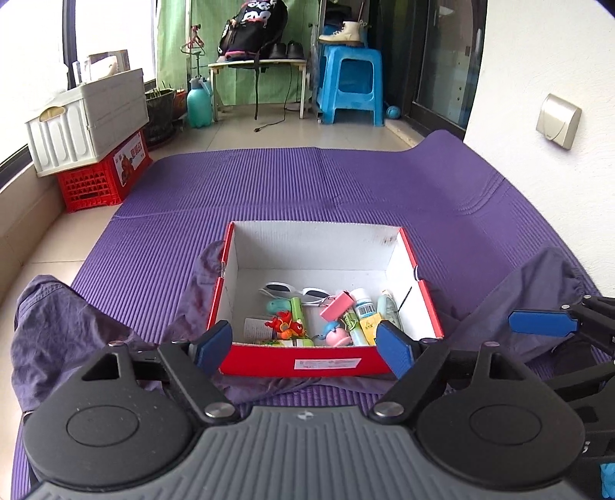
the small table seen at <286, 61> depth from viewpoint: 1.194 m
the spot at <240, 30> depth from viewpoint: 1.093 m
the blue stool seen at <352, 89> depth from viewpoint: 1.356 m
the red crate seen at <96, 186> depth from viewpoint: 0.697 m
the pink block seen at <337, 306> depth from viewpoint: 0.424 m
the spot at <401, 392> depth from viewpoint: 0.066 m
